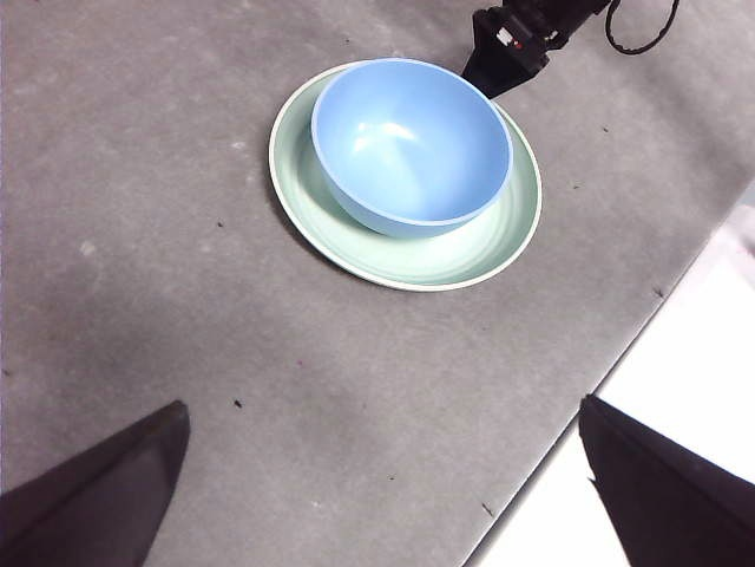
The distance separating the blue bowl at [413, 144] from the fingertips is 33 cm.
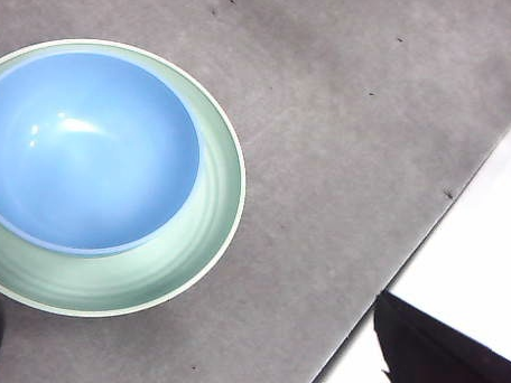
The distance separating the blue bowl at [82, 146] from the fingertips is 25 cm.
